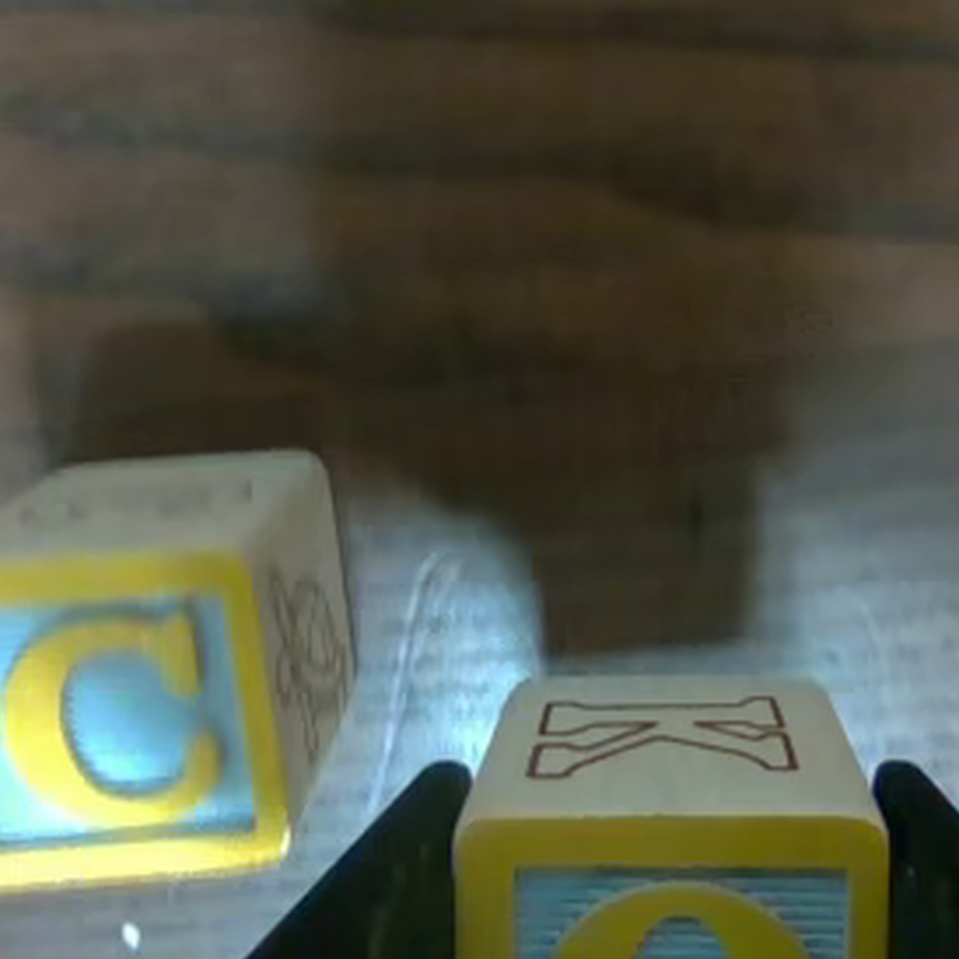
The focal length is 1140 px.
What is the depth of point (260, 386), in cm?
11.9
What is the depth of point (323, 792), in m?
0.13
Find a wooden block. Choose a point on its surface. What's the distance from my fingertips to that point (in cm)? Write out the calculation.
Where the fingertips would meet: pixel (641, 830), depth ≈ 9.5 cm
Wooden block: pixel (127, 617), depth ≈ 9.3 cm
Forward = object depth − fingertip depth = 9.3 − 9.5 = -0.2 cm
Right of the fingertips ≈ -4.2 cm
Down from the fingertips ≈ -1.8 cm
Distance = √(forward² + right² + down²) = √((-0.2)² + (-4.2)² + (-1.8)²) = 4.6 cm
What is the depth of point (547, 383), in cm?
12.1
